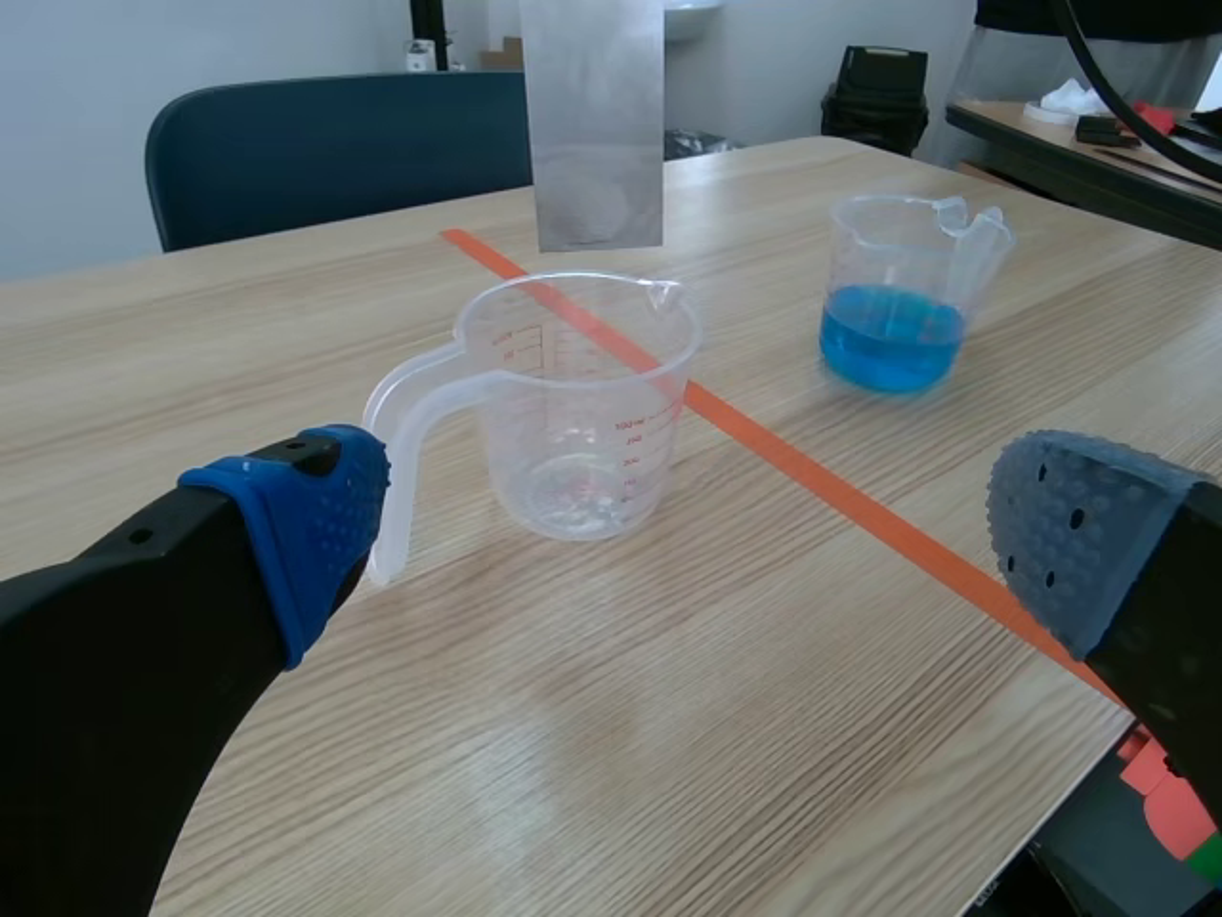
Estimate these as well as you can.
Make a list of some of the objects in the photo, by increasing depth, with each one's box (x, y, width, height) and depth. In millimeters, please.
red plastic object: [1119, 728, 95, 132], 248 mm
clear plastic measuring cup: [365, 273, 336, 312], 249 mm
orange tape strip: [441, 229, 674, 470], 313 mm
measuring cup with blue liquid: [819, 197, 195, 195], 380 mm
black chair: [145, 73, 386, 179], 632 mm
white crumpled tissue: [1041, 78, 68, 39], 935 mm

